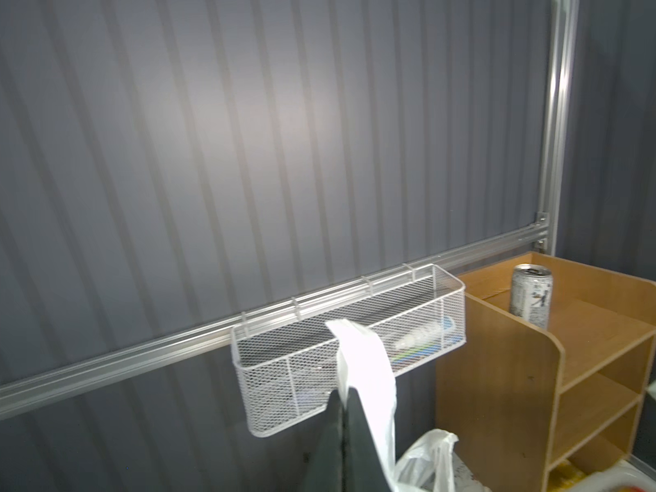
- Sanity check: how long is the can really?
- 90 millimetres
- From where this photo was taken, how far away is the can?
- 444 millimetres
